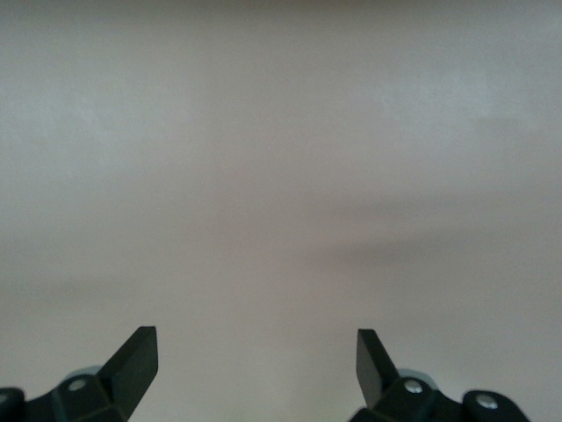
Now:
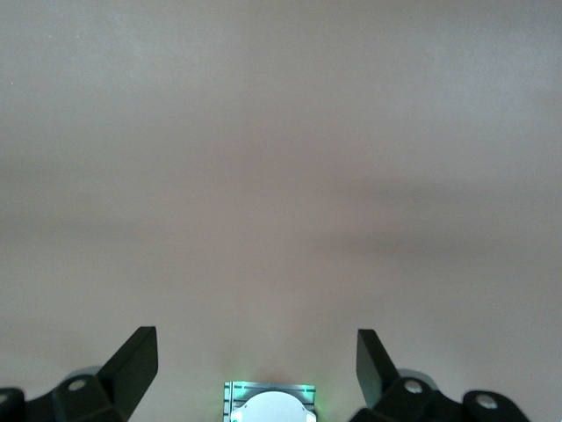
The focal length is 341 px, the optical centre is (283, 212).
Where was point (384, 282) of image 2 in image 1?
[378, 321]
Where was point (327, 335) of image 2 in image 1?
[332, 385]
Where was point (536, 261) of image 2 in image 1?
[518, 275]
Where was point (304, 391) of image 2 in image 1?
out of view
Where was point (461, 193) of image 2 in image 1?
[434, 223]
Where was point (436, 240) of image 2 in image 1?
[420, 271]
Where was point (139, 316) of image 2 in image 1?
hidden
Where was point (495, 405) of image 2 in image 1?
on the gripper
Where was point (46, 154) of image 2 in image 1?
[23, 250]
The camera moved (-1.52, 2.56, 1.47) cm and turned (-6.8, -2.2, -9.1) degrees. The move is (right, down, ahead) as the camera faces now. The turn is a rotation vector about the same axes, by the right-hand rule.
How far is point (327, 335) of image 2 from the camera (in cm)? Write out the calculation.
Same point in image 1: (332, 385)
Lens distortion: small
With the camera's turn undone = (332, 385) rotated by (6.8, 2.2, 9.1) degrees = (319, 344)
Shift in y = 344 - 335 = 9 px, too small to triangulate
Depth by eye ≈ 68.4 cm
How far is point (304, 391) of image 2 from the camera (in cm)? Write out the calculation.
Same point in image 1: out of view, so can't triangulate
Depth by eye ≈ 72.7 cm
